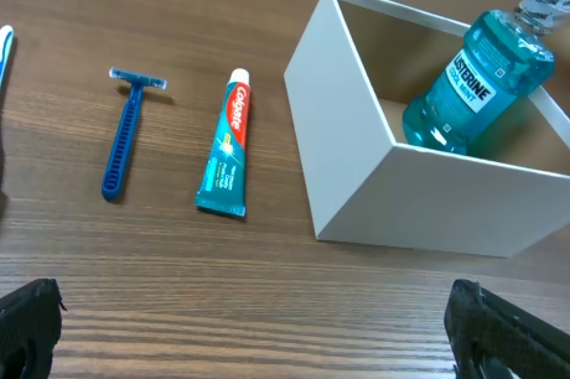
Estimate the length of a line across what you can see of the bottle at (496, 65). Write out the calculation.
Physical size: about 6.7 cm
Opposite edges: (464, 39), (529, 92)
Size in pixels = sqrt((529 - 464)^2 + (92 - 39)^2) = 84 px
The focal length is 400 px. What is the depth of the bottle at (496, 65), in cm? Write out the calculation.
Distance from the camera = focal length * physical size / size in pixels = 400 * 6.7 / 84 = 31.9 cm
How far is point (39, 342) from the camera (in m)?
0.09
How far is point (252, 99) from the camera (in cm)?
36.5
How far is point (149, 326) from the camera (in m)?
0.21
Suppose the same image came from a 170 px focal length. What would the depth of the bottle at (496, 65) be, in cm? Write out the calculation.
Distance from the camera = focal length * physical size / size in pixels = 170 * 6.7 / 84 = 13.6 cm
